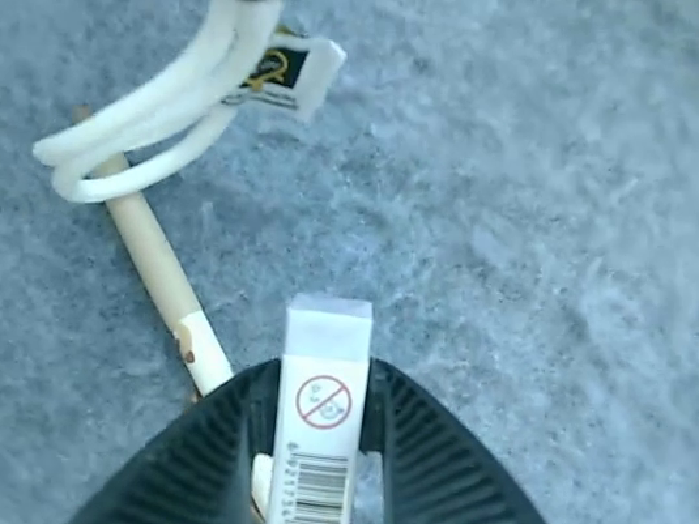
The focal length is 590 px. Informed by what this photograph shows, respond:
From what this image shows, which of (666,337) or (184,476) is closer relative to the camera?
(184,476)

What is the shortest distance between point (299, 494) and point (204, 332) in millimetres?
68

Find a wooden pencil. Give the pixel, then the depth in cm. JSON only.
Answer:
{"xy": [158, 273], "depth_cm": 16.4}

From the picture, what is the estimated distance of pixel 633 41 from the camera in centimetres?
17.1

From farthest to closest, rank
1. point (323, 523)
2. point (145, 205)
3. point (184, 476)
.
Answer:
point (145, 205)
point (323, 523)
point (184, 476)

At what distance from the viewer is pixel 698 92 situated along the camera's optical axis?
170 mm

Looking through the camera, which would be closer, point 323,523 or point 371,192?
point 323,523

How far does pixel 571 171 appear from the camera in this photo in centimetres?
17.0

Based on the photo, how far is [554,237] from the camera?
0.557 ft

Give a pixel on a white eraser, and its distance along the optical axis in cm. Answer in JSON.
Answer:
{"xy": [320, 452], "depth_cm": 10.6}

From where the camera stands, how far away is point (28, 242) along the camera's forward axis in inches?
6.80

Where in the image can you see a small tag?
[293,72]

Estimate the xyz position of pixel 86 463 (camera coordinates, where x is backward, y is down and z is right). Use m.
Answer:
(-0.170, 0.058, -0.076)

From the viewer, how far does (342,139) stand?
17.1 centimetres

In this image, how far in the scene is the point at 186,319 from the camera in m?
0.162

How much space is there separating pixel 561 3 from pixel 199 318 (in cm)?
13.7

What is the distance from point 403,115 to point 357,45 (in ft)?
0.081

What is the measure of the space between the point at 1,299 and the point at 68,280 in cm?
2.0

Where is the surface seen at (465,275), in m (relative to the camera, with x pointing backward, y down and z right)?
(-0.170, 0.004, 0.034)

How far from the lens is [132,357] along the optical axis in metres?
0.171
